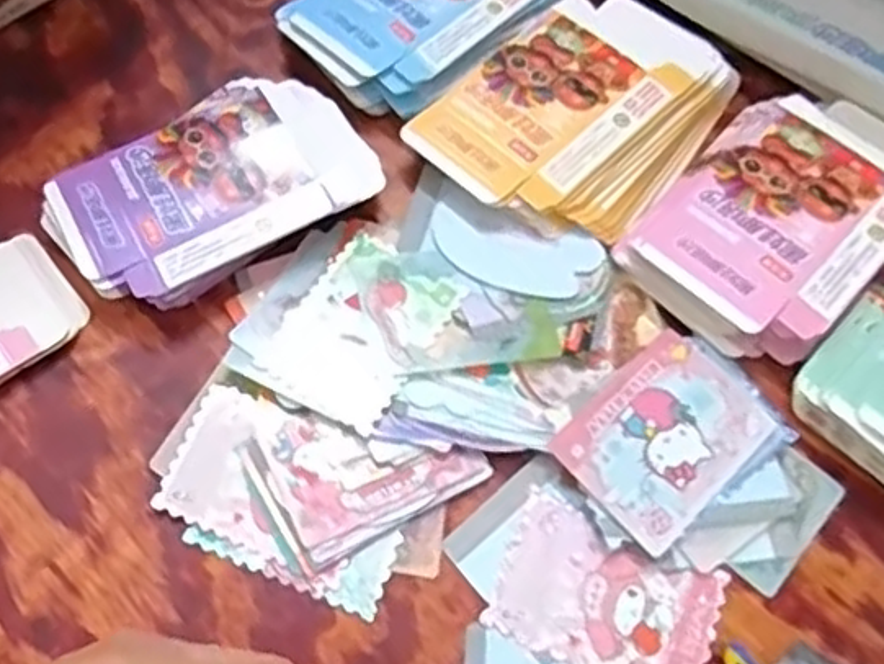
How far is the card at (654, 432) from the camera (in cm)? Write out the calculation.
Endpoints: (598, 505), (740, 370)
Real size ≈ 8.6 cm
Size in the image = √((740 - 598)² + (505 - 370)²) = 196 px
Focal length ≈ 940 px
Distance from the camera = focal length · real size / size in the image = 940 · 8.6 / 196 = 41.2 cm
